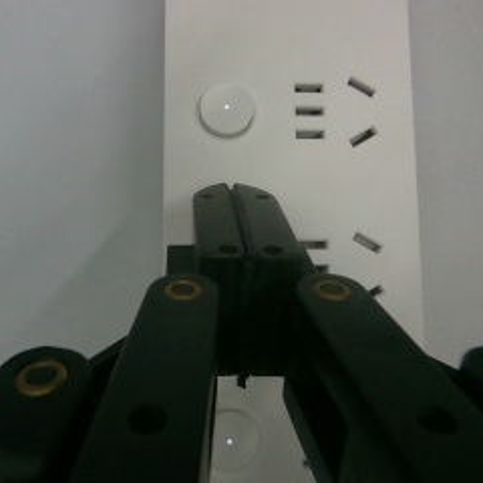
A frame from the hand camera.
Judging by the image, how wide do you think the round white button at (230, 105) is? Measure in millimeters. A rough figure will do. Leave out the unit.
15
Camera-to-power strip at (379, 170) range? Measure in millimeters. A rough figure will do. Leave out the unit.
117
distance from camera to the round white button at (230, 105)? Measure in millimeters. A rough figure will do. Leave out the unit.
117
